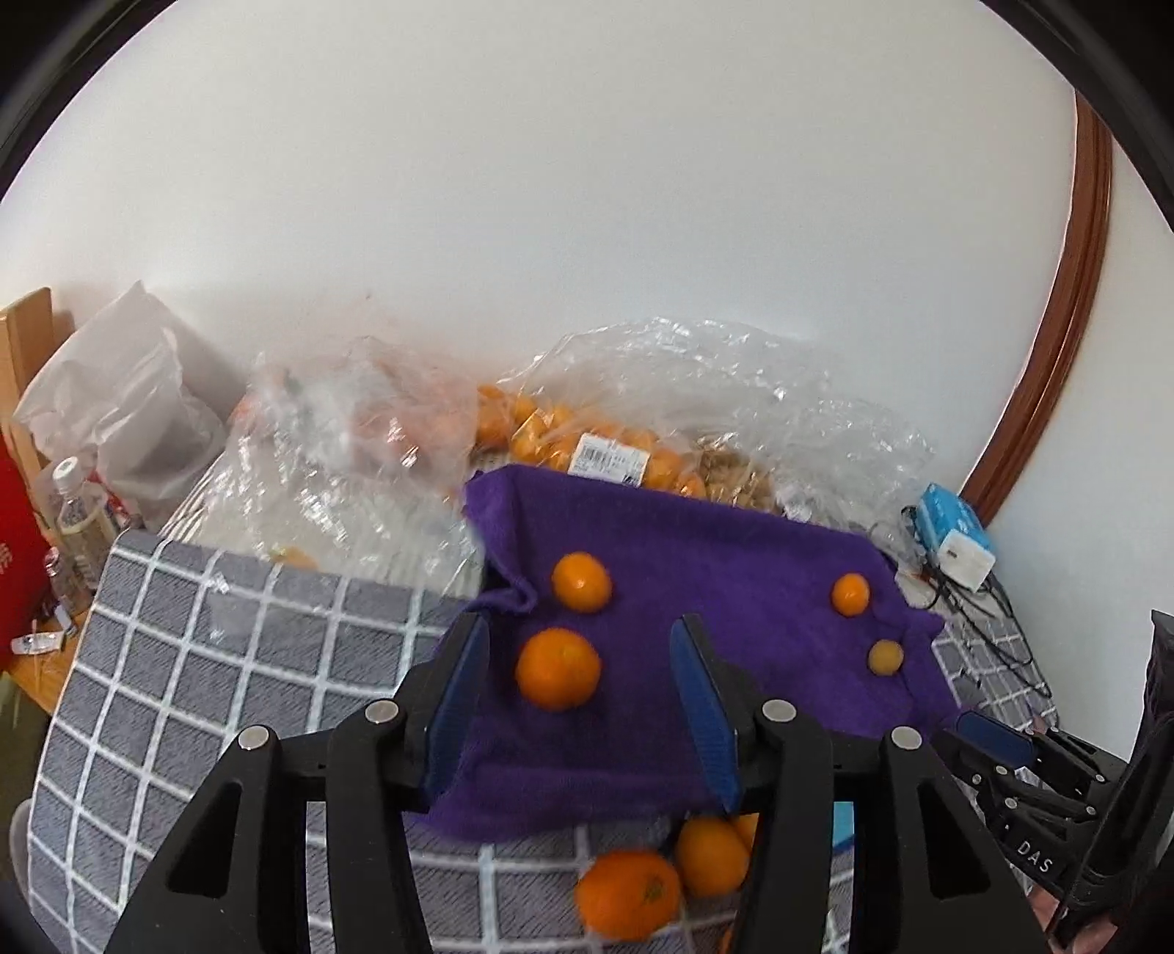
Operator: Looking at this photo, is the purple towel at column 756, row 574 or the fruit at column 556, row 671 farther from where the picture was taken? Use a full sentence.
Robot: Between the fruit at column 556, row 671 and the purple towel at column 756, row 574, the one that lies farther from the camera is the purple towel.
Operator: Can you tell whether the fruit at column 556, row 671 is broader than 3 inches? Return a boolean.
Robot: False
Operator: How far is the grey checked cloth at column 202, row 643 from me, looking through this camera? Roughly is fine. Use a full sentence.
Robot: The image puts the grey checked cloth at column 202, row 643 at a depth of 6 inches.
